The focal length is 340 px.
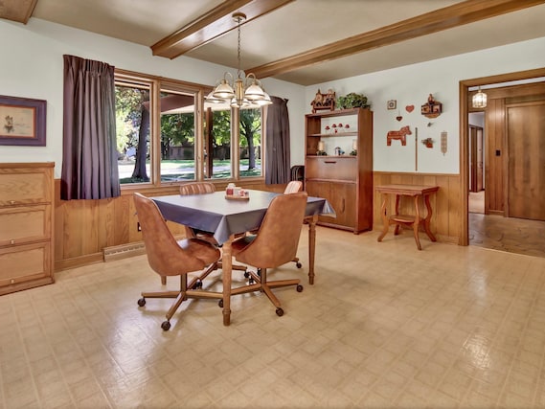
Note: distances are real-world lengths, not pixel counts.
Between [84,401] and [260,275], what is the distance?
1820 millimetres

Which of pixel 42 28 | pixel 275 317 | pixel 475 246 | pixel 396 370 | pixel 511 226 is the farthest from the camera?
pixel 511 226

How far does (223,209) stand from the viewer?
262 centimetres

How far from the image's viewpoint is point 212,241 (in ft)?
9.94

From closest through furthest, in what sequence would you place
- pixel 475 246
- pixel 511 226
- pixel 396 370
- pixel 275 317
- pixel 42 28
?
pixel 396 370
pixel 275 317
pixel 42 28
pixel 475 246
pixel 511 226

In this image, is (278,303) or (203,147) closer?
(278,303)

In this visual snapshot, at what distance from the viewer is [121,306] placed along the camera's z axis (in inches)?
109

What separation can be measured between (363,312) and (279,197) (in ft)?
3.64

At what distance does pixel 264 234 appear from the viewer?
2.52 meters

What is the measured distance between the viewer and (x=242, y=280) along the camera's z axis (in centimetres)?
333

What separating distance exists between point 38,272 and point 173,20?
2.79 metres

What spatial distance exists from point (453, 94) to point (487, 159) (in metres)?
3.14

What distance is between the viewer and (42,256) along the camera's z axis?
3.22 metres

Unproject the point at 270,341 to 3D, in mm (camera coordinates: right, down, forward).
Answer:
(-12, 887, 2205)

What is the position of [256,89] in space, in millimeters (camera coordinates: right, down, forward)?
(-145, -1030, 3054)

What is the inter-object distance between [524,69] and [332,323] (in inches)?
155

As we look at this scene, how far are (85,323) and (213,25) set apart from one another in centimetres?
287

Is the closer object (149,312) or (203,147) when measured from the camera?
(149,312)

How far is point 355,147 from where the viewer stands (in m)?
5.63

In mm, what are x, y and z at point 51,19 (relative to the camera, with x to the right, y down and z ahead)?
(-2239, -1872, 3470)

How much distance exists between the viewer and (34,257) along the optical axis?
3175mm

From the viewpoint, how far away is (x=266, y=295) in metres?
2.86

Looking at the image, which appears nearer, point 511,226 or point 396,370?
point 396,370
